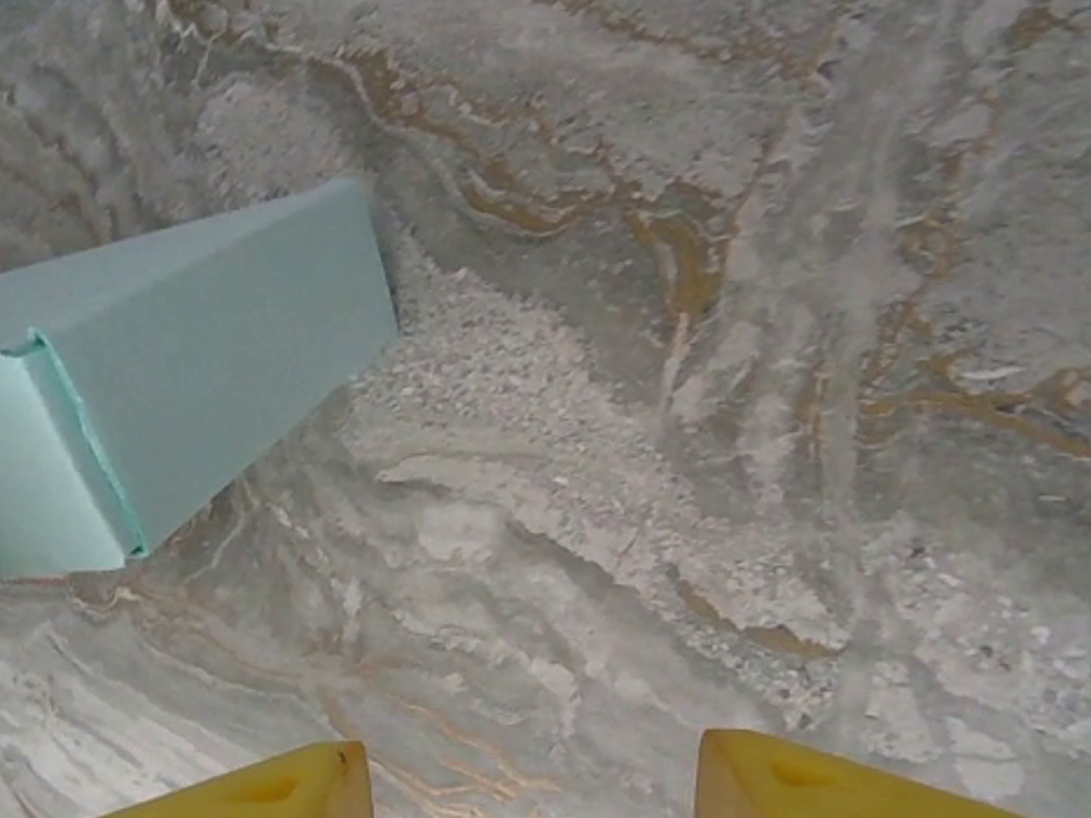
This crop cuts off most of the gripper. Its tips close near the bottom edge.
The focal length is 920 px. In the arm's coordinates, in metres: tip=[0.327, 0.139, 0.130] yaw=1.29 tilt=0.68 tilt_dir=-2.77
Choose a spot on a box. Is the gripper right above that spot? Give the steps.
Box: at (103, 400)
Spot straight below the gripper: (766, 635)
Gap right in the image ≈ -0.085 m
Gap up in the image ≈ 0.046 m
Image right, in the arm's axes = (cos(yaw), sin(yaw)) = (cos(1.29), sin(1.29)) = (0.277, 0.961)
Image up, in the arm's axes = (-sin(yaw), cos(yaw)) = (-0.961, 0.277)
Move = gap right × image right + gap up × image up = -0.085 × (0.277, 0.961) + 0.046 × (-0.961, 0.277) = (-0.068, -0.069) m
Target = tip + move = (0.327, 0.139) + (-0.068, -0.069) = (0.259, 0.070) m
Distance to move = √((-0.068)² + (-0.069)²) = 0.097 m
Lined up (within 0.02 m)? 0.097 ≥ 0.02, so no
